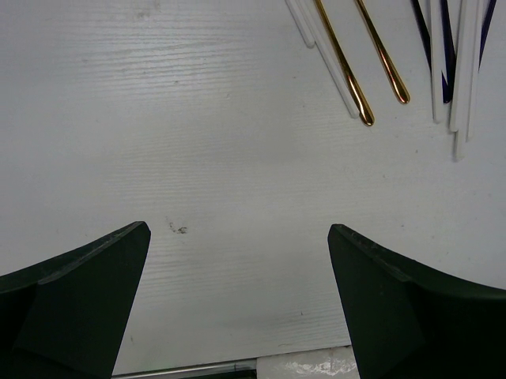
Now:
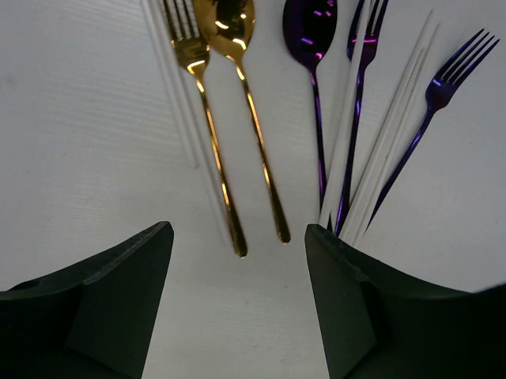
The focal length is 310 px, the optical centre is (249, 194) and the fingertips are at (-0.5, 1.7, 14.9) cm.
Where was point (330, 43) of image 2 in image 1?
out of view
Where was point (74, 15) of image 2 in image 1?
out of view
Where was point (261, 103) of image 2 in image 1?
out of view
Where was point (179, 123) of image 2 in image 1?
[291, 2]
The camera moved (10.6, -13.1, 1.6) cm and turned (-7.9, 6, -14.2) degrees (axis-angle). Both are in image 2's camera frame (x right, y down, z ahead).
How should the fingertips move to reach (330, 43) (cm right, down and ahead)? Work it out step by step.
Same point in image 1: out of view, so can't triangulate
Depth ≈ 21.3 cm
Right of the camera = (x - centre x) · depth / focal length = (330 - 249) · 21.3 / 310 = 5.6 cm
Down from the camera = (y - centre y) · depth / focal length = (43 - 194) · 21.3 / 310 = -10.4 cm
Offset = (right, down, depth) - fingertips = (5.6, -10.4, 21.3) - (-0.5, 1.7, 14.9) = (6.1, -12.1, 6.4) cm
If I closed now, would that point be between the fingertips? no
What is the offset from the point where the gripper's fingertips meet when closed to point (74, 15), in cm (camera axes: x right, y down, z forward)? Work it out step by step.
Same point in image 1: out of view, so can't triangulate
Depth ≈ 19.9 cm
Right of the camera ≈ -11.4 cm
Down from the camera ≈ -11.7 cm
Offset = (right, down, depth) - fingertips = (-11.4, -11.7, 19.9) - (-0.5, 1.7, 14.9) = (-10.9, -13.4, 5.0) cm
If I closed now, would that point be between the fingertips? no
